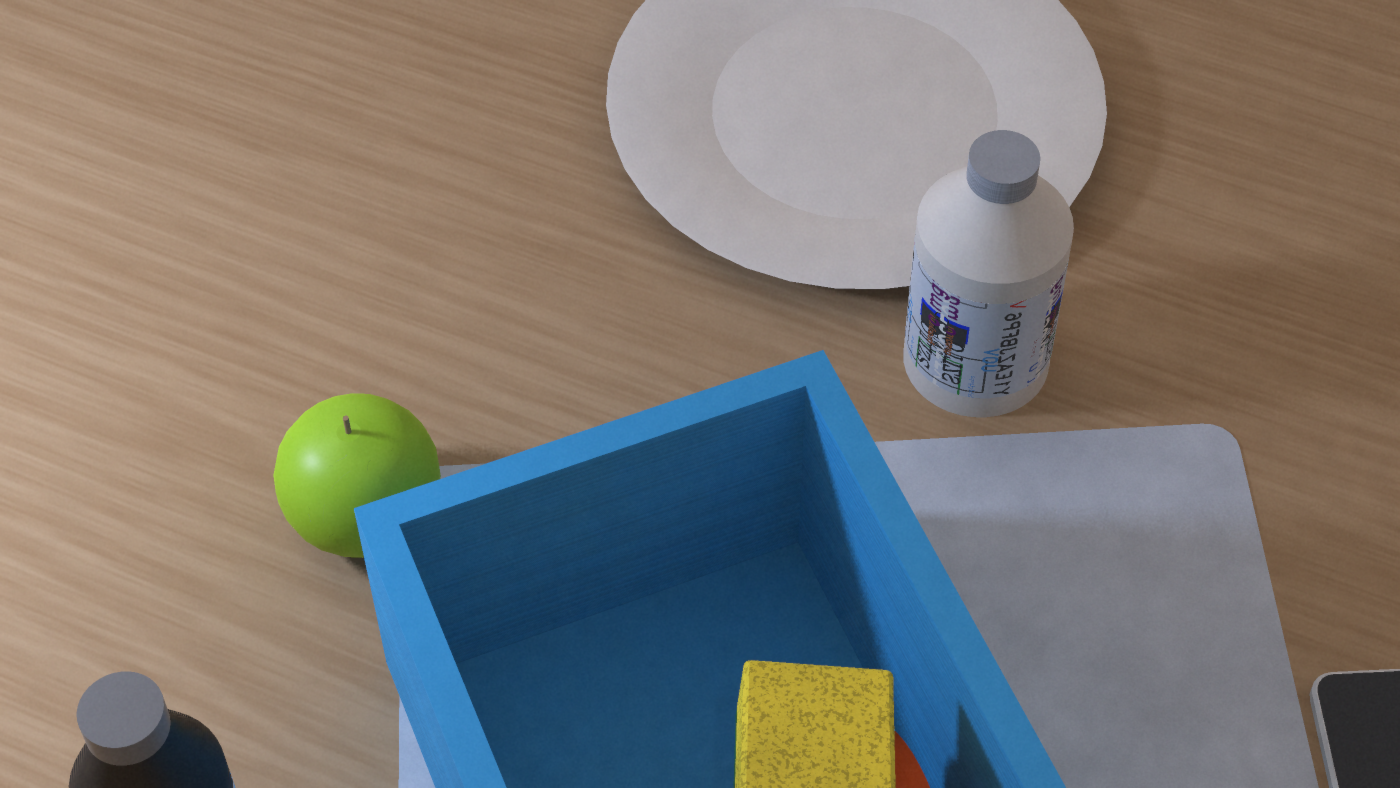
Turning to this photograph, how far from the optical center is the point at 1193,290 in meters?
1.19

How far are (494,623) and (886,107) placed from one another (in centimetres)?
36.0

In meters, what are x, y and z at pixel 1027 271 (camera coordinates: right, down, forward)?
(0.139, -0.052, 1.067)

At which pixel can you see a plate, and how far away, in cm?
(840,119), 124.8 cm

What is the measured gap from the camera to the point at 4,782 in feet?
3.41

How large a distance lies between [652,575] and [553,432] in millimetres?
102

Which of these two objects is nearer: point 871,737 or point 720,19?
point 871,737

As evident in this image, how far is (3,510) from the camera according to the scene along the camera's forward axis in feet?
3.67

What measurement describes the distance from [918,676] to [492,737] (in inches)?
7.30

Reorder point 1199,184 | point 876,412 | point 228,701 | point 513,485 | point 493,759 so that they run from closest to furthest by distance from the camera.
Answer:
point 493,759 < point 513,485 < point 228,701 < point 876,412 < point 1199,184

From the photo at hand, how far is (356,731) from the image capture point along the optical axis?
105.3 centimetres

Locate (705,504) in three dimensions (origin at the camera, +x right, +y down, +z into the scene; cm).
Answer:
(0.2, 4.6, 104.7)

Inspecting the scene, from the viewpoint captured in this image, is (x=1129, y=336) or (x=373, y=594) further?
(x=1129, y=336)

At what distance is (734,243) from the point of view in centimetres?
118.9

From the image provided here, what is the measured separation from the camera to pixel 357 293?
119.0 cm

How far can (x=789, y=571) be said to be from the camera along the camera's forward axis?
1094 mm

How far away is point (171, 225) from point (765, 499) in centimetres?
34.6

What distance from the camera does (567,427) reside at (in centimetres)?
114.4
